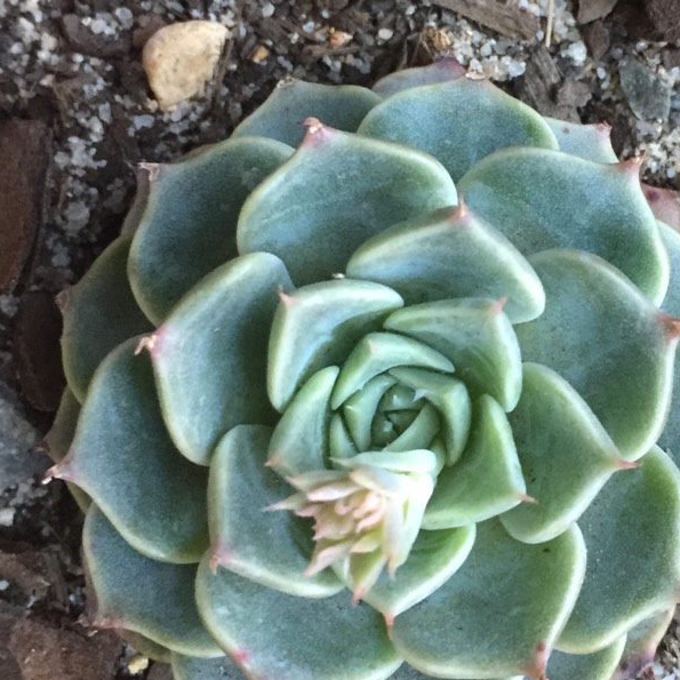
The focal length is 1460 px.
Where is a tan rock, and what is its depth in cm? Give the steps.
Location: (183, 60)
Edge pixels: (154, 95), (214, 22)
Apparent span = sqrt((214 - 154)^2 + (95 - 22)^2) = 94 px
Physical span ≈ 1.5 cm
Distance = focal length * physical span / apparent span = 1460 * 1.5 / 94 = 23.3 cm
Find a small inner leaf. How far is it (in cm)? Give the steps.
Location: (255, 521)
Edge pixels: (223, 439), (296, 594)
Apparent span = sqrt((296 - 223)^2 + (594 - 439)^2) = 171 px
Physical span ≈ 2.2 cm
Distance = focal length * physical span / apparent span = 1460 * 2.2 / 171 = 18.8 cm
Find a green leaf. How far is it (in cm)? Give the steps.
Location: (137, 463)
Edge pixels: (101, 365), (176, 561)
Apparent span = sqrt((176 - 101)^2 + (561 - 365)^2) = 210 px
Physical span ≈ 2.8 cm
Distance = focal length * physical span / apparent span = 1460 * 2.8 / 210 = 19.5 cm
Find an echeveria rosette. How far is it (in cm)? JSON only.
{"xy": [398, 421], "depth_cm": 19.5}
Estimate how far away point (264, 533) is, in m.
0.185
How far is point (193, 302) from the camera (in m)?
0.180
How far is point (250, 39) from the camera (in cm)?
24.5
